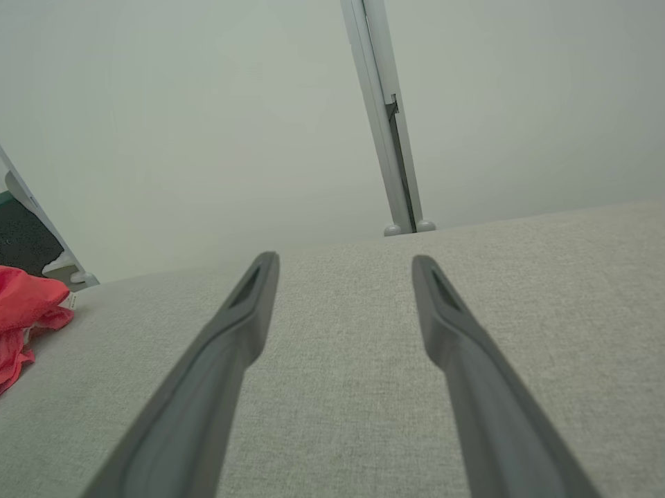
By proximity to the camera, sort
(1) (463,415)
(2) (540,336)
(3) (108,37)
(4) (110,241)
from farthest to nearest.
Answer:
(4) (110,241) > (3) (108,37) > (2) (540,336) > (1) (463,415)

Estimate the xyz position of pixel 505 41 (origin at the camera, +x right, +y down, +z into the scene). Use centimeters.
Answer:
(27.3, -32.9, 50.9)

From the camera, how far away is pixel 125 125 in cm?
76.2

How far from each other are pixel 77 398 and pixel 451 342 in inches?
14.64

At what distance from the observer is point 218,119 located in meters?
0.70

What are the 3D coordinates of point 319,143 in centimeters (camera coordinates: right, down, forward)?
(-2.5, -21.1, 67.4)

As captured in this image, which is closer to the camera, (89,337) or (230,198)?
(89,337)

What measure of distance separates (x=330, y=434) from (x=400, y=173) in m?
0.56

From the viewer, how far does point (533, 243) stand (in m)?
0.33

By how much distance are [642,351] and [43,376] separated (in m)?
0.54

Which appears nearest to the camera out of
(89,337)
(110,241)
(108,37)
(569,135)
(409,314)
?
(409,314)

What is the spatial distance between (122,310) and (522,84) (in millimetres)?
695

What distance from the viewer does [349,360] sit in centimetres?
25.4

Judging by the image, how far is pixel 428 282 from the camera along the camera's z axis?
0.09 metres

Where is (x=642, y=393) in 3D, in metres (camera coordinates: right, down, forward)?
(0.171, 0.080, 0.171)

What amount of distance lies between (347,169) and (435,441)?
572 millimetres

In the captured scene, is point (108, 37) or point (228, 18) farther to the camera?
point (108, 37)

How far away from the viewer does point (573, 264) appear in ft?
0.91

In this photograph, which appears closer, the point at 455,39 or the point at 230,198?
the point at 455,39

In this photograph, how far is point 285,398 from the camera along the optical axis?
24.1cm

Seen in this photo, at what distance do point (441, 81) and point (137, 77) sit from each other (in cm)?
60.6

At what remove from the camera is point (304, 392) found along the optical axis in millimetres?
241

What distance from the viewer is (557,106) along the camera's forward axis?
1.753 ft
